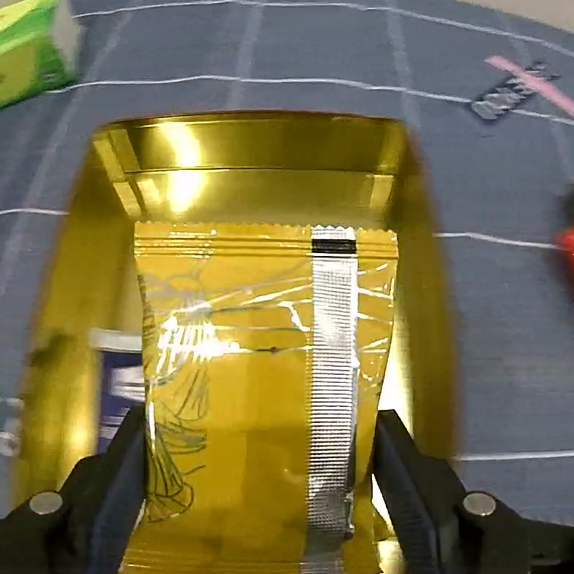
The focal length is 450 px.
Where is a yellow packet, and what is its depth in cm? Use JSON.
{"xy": [268, 326], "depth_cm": 10.4}
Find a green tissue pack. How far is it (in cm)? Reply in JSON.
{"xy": [16, 52], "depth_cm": 27.4}
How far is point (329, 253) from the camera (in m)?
0.107
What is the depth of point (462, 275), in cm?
23.6
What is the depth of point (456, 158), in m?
0.270
